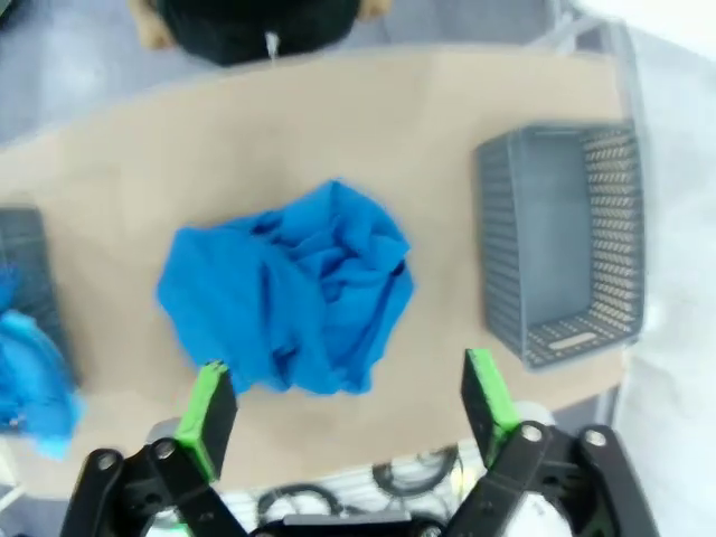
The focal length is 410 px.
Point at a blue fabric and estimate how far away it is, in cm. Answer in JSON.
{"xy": [292, 293], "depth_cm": 38.9}
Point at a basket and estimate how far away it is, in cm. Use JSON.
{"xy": [561, 185], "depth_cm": 55.1}
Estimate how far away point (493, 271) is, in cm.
52.4
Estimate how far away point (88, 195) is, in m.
0.459
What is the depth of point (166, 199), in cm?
47.9
